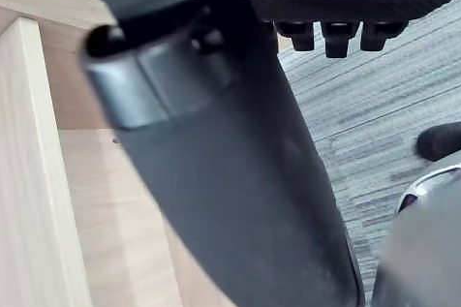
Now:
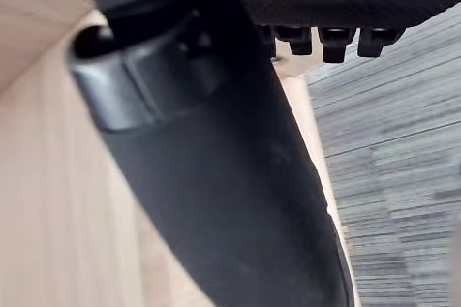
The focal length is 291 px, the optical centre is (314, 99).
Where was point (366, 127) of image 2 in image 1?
[324, 118]
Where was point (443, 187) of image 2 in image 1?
[398, 169]
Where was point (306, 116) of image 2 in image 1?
hidden
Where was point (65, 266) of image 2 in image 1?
[9, 288]
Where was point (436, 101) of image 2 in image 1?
[386, 88]
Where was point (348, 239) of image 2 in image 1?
hidden
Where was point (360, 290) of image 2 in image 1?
hidden
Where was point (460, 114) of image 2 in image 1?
[409, 99]
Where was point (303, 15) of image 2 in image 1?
on the gripper
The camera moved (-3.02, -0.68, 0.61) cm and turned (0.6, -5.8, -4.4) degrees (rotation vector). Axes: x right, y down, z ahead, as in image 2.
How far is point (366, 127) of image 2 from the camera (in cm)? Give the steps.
Match in image 1: (324, 118)
Lens distortion: small
With the camera's turn undone = (324, 118) rotated by (-0.6, 5.8, 4.4) degrees = (352, 123)
Disparity in x = 352 - 366 = -14 px
Pixels from centre = 352 - 314 = 38 px
Depth = (focal length * move right - pixels from centre * move ahead) / disparity = (291 * (-3.02) - 38 * 0.61) / (-14) = (-878.82 - 23.18) / (-14) = -902 / (-14) = 64.4 cm
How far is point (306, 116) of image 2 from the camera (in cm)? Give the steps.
Match in image 1: hidden, so can't triangulate
Depth: about 69.9 cm
